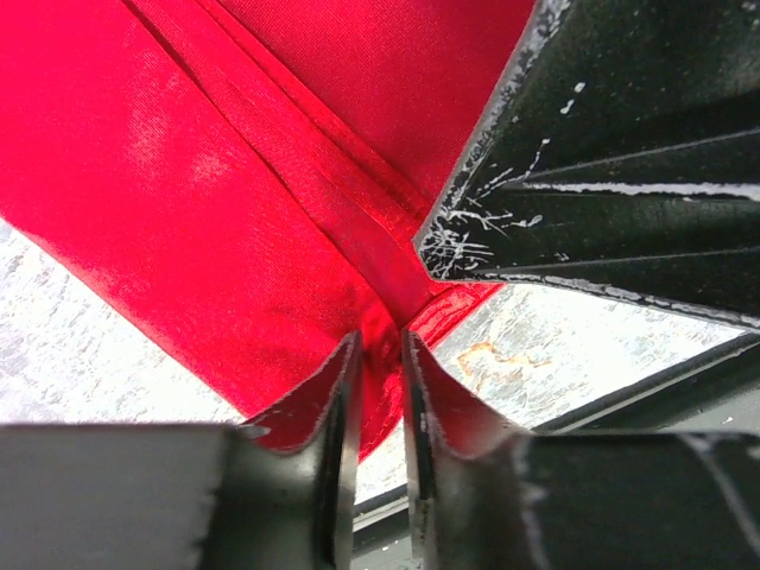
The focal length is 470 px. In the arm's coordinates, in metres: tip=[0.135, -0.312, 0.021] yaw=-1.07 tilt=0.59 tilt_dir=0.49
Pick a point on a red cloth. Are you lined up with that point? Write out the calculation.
Red cloth: at (233, 165)
Where the gripper would land: (381, 340)
Error right in the image ~ -0.045 m
Error up in the image ~ 0.057 m
Image right, in the arm's axes = (cos(yaw), sin(yaw)) = (cos(-1.07), sin(-1.07)) = (0.480, -0.877)
Image up, in the arm's axes = (-sin(yaw), cos(yaw)) = (0.877, 0.480)
Move = error right * image right + error up * image up = -0.045 * (0.480, -0.877) + 0.057 * (0.877, 0.480) = (0.028, 0.067) m
New position = tip + move = (0.135, -0.312) + (0.028, 0.067) = (0.163, -0.245) m
Length of the move = sqrt(0.028**2 + 0.067**2) = 0.073 m
Lined up (within 0.02 m)? 0.073 >= 0.02, so no
